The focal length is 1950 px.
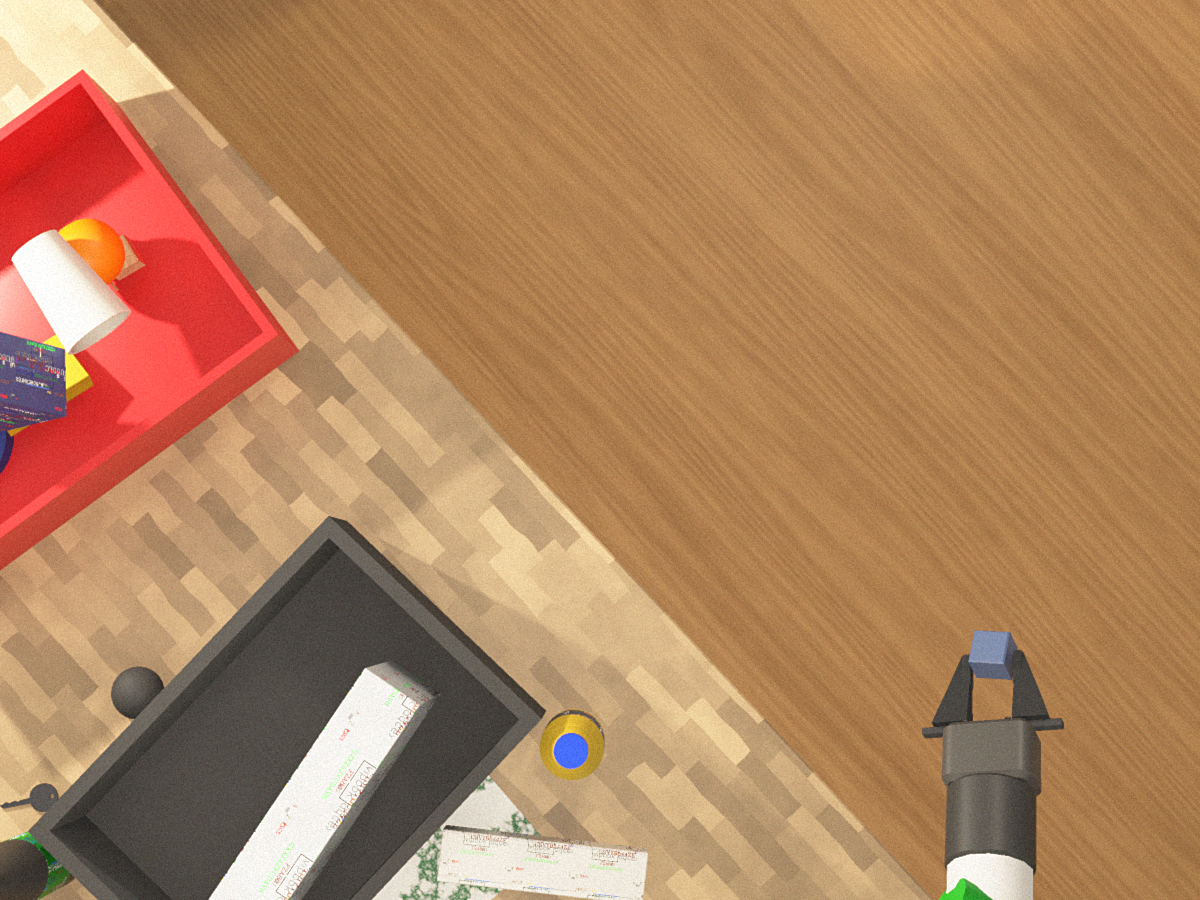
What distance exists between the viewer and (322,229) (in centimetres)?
264.1

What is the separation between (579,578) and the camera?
6.021 feet

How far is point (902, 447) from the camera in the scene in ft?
8.57

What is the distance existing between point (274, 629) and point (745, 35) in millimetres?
1214

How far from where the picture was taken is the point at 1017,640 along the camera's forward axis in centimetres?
259.3

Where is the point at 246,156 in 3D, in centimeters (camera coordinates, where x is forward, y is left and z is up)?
(264.9, 48.1, 40.0)

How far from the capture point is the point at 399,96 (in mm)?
2653

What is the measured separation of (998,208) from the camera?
8.647 feet

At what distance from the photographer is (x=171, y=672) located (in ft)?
6.01

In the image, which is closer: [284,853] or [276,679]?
[284,853]

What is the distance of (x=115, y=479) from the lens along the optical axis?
1.82 metres

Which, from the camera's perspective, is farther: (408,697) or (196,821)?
(196,821)

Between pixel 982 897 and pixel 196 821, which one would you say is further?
pixel 196 821

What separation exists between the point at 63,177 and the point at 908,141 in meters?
1.23

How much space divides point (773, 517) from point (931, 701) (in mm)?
322

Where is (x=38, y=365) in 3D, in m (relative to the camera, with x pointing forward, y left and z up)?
(1.703, 0.491, 0.074)

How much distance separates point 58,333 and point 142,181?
0.21 m
